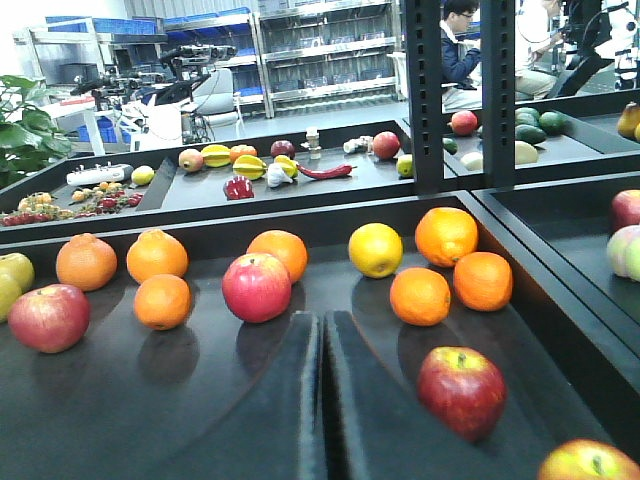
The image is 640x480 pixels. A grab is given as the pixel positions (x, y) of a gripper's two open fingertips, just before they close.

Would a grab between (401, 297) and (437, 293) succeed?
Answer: No

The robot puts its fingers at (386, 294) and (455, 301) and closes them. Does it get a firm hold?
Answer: Yes

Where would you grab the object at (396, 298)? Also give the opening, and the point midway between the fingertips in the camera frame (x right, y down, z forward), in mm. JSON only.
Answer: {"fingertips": [[388, 305], [454, 290]], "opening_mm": 89, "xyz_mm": [131, 92, 623]}

